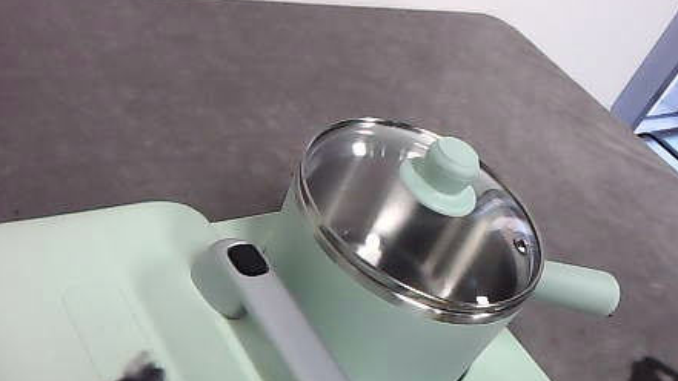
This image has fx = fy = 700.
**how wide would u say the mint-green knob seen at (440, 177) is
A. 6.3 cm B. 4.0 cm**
B

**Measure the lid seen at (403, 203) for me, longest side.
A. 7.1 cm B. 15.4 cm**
B

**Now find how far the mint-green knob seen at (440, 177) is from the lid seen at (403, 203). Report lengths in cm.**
2.6 cm

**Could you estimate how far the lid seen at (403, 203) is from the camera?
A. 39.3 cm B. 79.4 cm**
A

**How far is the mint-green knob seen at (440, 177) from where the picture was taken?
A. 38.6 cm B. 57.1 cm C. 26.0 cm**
A

